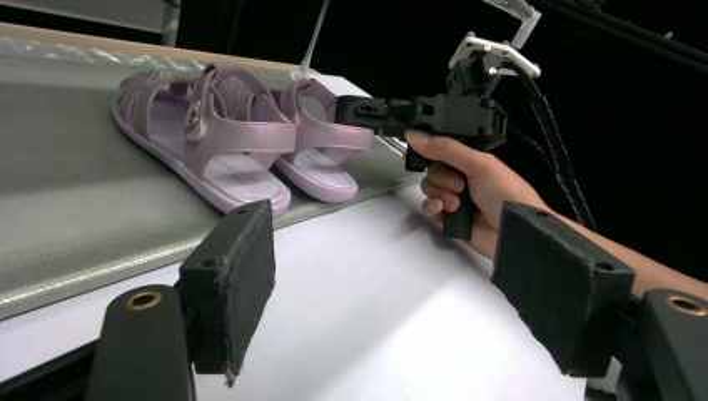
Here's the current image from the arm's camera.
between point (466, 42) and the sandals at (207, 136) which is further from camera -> point (466, 42)
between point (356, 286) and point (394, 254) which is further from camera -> point (394, 254)
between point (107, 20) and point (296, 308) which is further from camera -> point (107, 20)
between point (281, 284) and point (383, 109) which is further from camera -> point (383, 109)
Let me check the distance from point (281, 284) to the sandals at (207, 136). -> about 9.6 centimeters
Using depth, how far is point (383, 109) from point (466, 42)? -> about 9.1 centimeters
